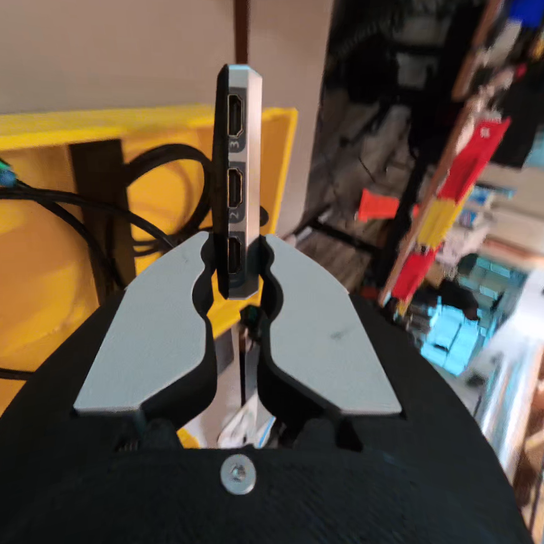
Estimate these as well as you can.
Of the spot at pixel column 159, row 298 and the spot at pixel column 365, row 412, the one nearer the lens is the spot at pixel column 365, row 412.
The range from the camera to the spot at pixel column 59, row 255 is 0.236 metres.
The spot at pixel column 385, row 421 sits 0.066 metres from the camera.
The spot at pixel column 143, row 405 lies at roughly 0.062 metres from the camera.
The distance between the camera and the spot at pixel column 432, row 429 comes out to 0.066 metres.
Measured from the camera, the spot at pixel column 423, row 209 is 1.557 metres away.
